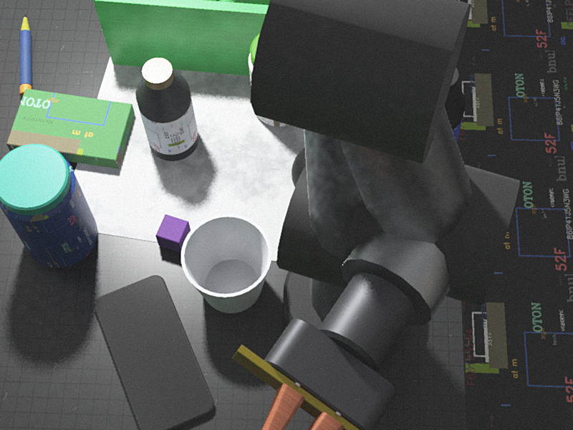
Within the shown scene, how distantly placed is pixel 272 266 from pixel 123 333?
0.556 ft

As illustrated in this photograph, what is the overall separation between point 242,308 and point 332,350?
339 mm

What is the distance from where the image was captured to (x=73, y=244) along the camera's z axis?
3.390ft

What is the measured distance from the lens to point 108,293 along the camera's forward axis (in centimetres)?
105.1

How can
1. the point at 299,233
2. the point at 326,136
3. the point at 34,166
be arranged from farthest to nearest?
the point at 34,166
the point at 299,233
the point at 326,136

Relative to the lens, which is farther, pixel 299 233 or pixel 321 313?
pixel 321 313

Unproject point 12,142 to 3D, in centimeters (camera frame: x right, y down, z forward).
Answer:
(-30.2, -8.0, 111.7)

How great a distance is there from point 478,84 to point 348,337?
1663 mm

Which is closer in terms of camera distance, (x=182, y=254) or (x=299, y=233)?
(x=299, y=233)

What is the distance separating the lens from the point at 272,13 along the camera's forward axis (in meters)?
0.579

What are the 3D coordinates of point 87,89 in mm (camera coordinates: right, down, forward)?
(-231, -144, 1170)

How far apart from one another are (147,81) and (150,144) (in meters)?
0.119

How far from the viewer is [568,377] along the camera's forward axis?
6.477 feet

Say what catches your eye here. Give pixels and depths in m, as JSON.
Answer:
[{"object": "cup", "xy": [227, 261], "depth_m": 1.068}, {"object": "box", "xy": [74, 127], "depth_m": 1.124}]

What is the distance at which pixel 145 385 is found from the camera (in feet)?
3.302

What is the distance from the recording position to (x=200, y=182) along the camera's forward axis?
1.113 metres

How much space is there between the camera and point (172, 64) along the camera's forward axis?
1.170 meters

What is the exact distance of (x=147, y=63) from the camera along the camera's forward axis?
1.019m
